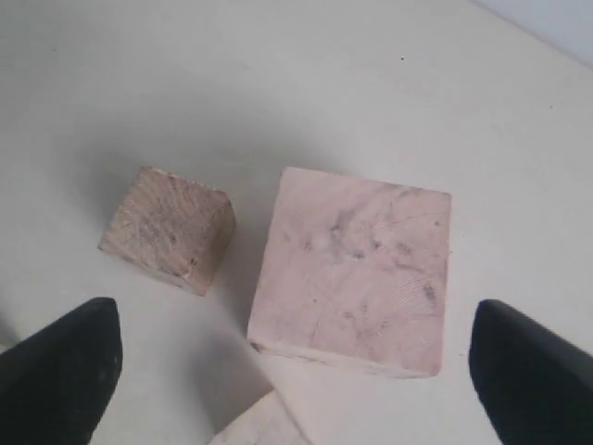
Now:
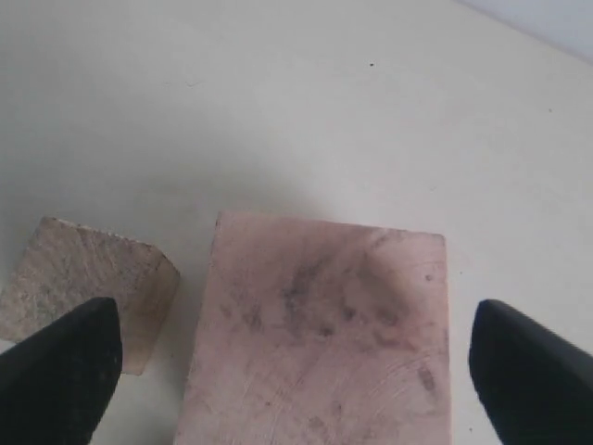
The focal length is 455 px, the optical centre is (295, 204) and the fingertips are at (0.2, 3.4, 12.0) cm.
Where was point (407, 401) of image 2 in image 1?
[414, 306]
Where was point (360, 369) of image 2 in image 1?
[382, 282]
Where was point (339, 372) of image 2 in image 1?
[366, 283]
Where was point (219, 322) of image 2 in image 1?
[281, 243]
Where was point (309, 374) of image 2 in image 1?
[345, 283]
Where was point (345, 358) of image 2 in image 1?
[371, 274]
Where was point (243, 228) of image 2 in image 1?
[300, 179]
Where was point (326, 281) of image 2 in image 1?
[360, 221]
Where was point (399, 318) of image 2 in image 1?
[413, 250]
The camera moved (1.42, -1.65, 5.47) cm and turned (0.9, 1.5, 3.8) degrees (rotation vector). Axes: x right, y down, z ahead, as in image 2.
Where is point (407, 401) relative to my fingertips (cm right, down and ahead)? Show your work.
In image 1: (414, 306)
Lens distortion: small
With the camera's turn undone = (414, 306) rotated by (-0.9, -1.5, -3.8) degrees = (408, 305)
Shift in y = 305 - 401 = -96 px
Pixels from centre = 305 - 204 = 101 px
Depth = (focal length × move down - pixels from centre × move ahead) / shift = (455 × (-1.65) - 101 × 5.47) / (-96) = (-750.75 - 552.47) / (-96) = -1303.22 / (-96) = 13.6 cm
Right of the camera = (x - centre x) × depth / focal length = (407 - 295) × 13.6 / 455 = 3.3 cm
Down from the camera = (y - centre y) × depth / focal length = (401 - 204) × 13.6 / 455 = 5.9 cm
Offset = (right, down, depth) - fingertips = (3.3, 5.9, 13.6) - (0.2, 3.4, 12.0) = (3.1, 2.5, 1.6) cm
Would the fingertips close on that exact spot? no
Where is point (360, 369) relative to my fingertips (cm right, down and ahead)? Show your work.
In image 1: (382, 282)
Lens distortion: small
With the camera's turn undone = (382, 282) rotated by (-0.9, -1.5, -3.8) degrees = (375, 283)
Shift in y = 283 - 369 = -86 px
Pixels from centre = 283 - 204 = 79 px
Depth = (focal length × move down - pixels from centre × move ahead) / shift = (455 × (-1.65) - 79 × 5.47) / (-86) = (-750.75 - 432.13) / (-86) = -1182.88 / (-86) = 13.8 cm
Right of the camera = (x - centre x) × depth / focal length = (360 - 295) × 13.8 / 455 = 2.0 cm
Down from the camera = (y - centre y) × depth / focal length = (369 - 204) × 13.8 / 455 = 5.0 cm
Offset = (right, down, depth) - fingertips = (2.0, 5.0, 13.8) - (0.2, 3.4, 12.0) = (1.8, 1.6, 1.8) cm
Would the fingertips close on that exact spot? no
